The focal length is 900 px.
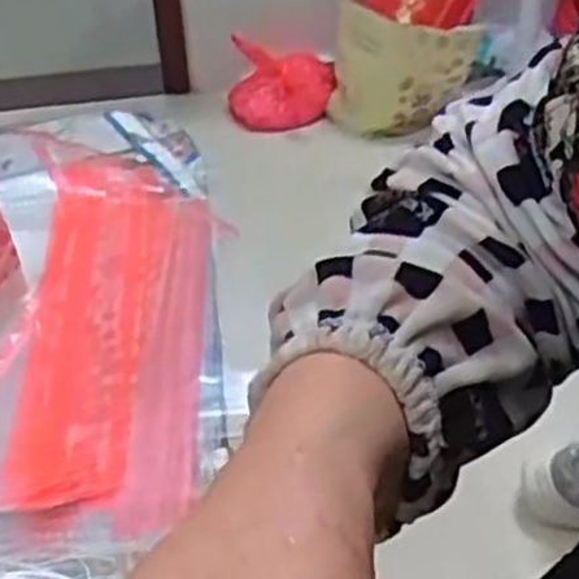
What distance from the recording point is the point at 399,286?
0.287 metres

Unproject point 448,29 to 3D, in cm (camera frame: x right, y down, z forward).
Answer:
(34.7, -57.1, 197.4)

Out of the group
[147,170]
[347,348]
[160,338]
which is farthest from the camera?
[147,170]

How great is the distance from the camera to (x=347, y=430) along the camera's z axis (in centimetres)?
23.8

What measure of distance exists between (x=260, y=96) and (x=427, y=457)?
6.350 feet

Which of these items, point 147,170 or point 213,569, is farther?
point 147,170

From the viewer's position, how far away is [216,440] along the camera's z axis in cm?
40.9

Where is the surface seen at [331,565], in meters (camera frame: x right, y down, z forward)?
(0.009, 0.060, 0.198)

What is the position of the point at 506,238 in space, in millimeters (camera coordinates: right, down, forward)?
(80, -19, 334)

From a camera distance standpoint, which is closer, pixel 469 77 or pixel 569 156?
pixel 569 156

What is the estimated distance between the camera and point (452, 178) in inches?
13.60

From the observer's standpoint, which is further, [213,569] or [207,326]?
[207,326]

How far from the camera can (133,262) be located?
0.520 m

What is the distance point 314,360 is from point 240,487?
59 millimetres

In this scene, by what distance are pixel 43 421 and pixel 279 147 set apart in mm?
1680

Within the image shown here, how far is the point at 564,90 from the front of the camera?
303 millimetres

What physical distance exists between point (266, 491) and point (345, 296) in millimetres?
90

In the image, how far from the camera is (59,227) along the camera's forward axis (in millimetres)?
515

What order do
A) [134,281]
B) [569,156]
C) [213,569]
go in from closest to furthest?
[213,569] < [569,156] < [134,281]

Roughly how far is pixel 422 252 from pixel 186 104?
211.1 cm

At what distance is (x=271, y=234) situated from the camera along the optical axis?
1896mm

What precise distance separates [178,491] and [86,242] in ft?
0.619

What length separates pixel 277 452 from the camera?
22.8 centimetres
